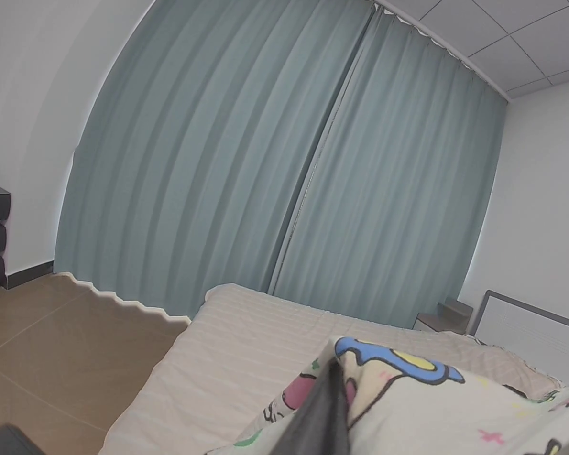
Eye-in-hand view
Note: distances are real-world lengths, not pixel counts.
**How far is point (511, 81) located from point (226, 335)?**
The distance is about 310.3 centimetres.

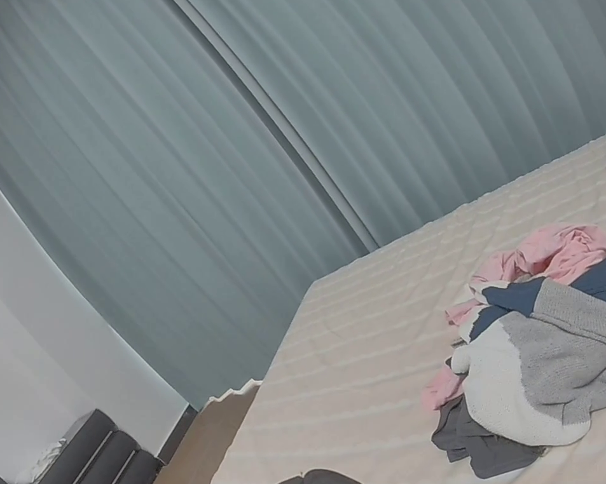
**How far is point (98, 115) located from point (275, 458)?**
The distance is about 163.6 centimetres.

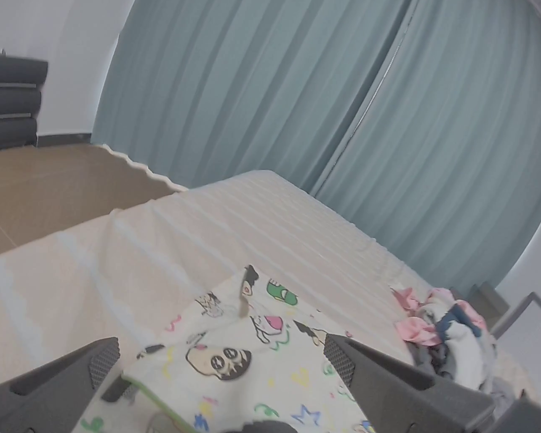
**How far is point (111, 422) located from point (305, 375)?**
The distance is about 16.7 centimetres.

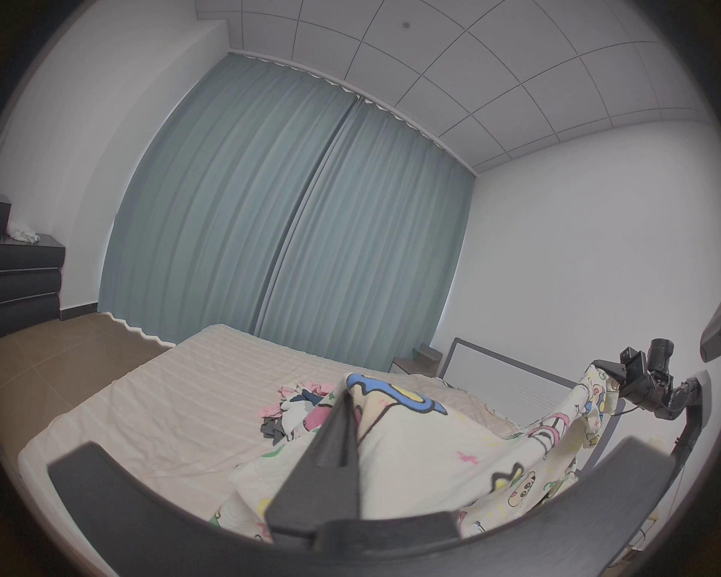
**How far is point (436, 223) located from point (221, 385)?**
The distance is about 216.6 centimetres.

